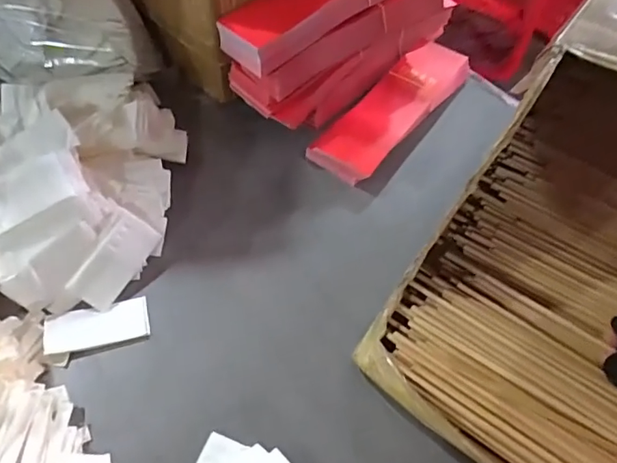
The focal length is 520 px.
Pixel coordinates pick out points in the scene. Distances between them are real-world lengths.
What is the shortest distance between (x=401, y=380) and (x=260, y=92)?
0.370 m

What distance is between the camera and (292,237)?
571mm

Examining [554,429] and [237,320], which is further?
[237,320]

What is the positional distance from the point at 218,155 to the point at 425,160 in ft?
0.843

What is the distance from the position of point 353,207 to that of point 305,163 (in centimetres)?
8.3

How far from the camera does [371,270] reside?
1.753ft

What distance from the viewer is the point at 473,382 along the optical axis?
0.439 metres

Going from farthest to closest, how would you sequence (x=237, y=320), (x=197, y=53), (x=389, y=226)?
(x=197, y=53) → (x=389, y=226) → (x=237, y=320)

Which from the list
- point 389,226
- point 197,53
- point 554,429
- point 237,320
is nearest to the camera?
point 554,429

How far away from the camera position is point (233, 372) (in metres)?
0.485

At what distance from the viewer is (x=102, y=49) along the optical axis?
0.645 meters

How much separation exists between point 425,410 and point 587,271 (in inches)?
9.06

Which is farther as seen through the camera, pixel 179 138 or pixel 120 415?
pixel 179 138

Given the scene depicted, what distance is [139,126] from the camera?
0.567 m

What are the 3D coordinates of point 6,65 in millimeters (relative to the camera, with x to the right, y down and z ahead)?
(-368, -203, 630)

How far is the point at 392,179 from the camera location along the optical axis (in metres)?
0.639

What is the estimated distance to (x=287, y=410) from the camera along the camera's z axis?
46.6 cm

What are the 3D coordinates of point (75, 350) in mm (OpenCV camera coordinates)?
(-220, 112, 489)

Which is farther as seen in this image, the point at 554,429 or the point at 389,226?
the point at 389,226

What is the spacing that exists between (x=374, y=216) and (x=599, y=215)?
0.243 m

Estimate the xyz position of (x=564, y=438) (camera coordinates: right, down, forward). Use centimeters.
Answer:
(20.5, 16.6, 41.4)

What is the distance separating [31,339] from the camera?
0.491 m

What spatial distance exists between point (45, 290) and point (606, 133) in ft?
2.015
